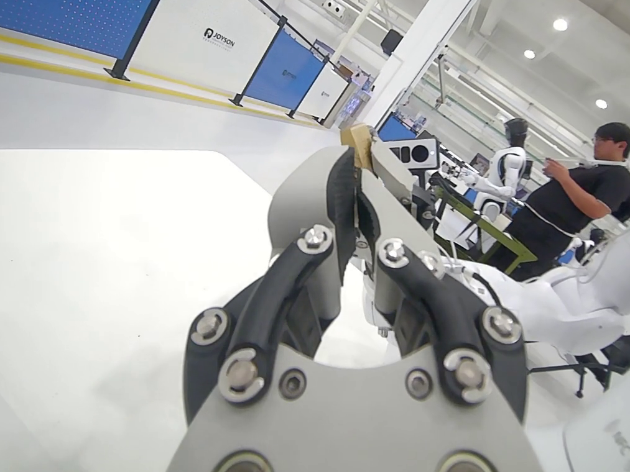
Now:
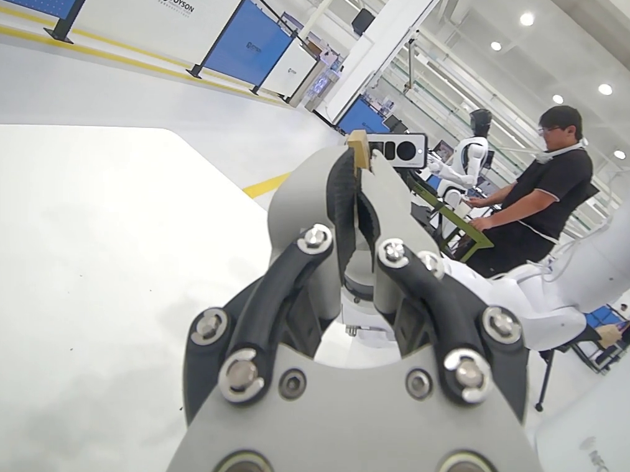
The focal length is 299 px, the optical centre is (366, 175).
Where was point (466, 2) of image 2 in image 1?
[495, 13]
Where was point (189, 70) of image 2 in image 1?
[232, 99]
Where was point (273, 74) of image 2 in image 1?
[307, 98]
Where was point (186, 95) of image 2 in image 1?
[229, 122]
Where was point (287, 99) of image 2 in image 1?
[321, 120]
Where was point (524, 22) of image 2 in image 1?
[558, 28]
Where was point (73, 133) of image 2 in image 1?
[136, 155]
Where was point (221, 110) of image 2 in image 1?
[261, 134]
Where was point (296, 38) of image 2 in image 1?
[328, 62]
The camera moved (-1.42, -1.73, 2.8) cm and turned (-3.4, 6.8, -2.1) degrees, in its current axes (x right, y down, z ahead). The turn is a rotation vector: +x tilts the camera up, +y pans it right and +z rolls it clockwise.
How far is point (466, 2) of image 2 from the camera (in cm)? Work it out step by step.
Same point in image 1: (495, 13)
Lens distortion: small
Corrected for the turn = (495, 13) rotated by (3.4, -6.8, 2.1) degrees = (464, 1)
Parallax in x = 464 − 466 = -2 px, too small to triangulate
Depth ≈ 478.3 cm
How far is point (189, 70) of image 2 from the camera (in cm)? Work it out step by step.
Same point in image 1: (232, 99)
Lens distortion: small
Corrected for the turn = (232, 99) rotated by (3.4, -6.8, 2.1) degrees = (187, 68)
Parallax in x = 187 − 189 = -2 px, too small to triangulate
Depth ≈ 319.0 cm
